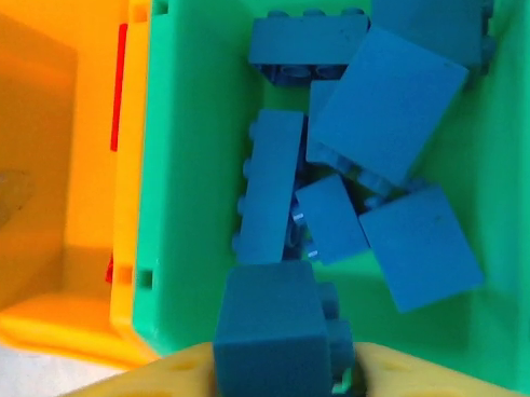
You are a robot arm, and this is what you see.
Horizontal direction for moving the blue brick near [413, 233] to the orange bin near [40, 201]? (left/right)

left

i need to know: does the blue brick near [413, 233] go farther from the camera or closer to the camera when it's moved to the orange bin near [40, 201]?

farther

